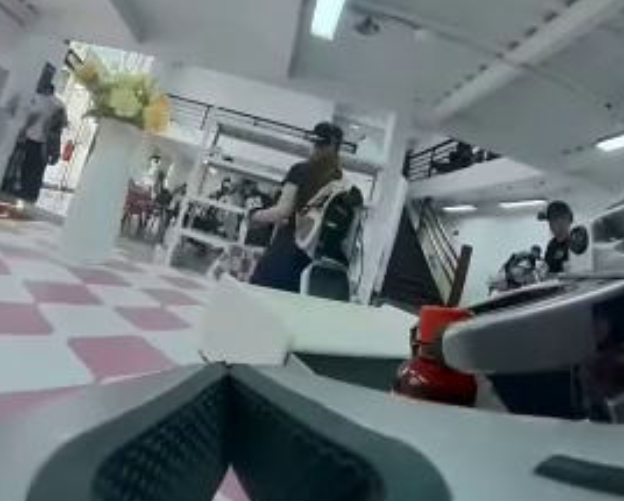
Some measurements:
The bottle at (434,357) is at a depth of 0.2 metres.
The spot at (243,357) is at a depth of 0.3 metres.
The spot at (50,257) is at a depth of 0.4 metres.
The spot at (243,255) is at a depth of 2.2 metres.
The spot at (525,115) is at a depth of 3.8 metres.
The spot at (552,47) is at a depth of 2.3 metres.
